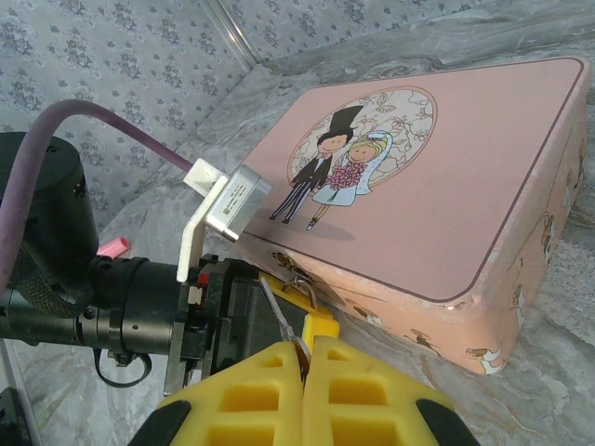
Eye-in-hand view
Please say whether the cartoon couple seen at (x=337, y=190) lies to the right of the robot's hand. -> Yes.
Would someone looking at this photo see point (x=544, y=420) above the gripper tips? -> No.
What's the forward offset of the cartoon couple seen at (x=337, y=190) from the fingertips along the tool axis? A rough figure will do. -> Around 16 centimeters forward.
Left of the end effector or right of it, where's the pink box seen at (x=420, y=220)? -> Confirmed: right.
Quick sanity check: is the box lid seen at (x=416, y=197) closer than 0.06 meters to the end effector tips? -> No.
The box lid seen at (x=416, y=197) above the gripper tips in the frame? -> Yes.
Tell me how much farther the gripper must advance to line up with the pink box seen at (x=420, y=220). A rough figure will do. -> Still 10 centimeters.
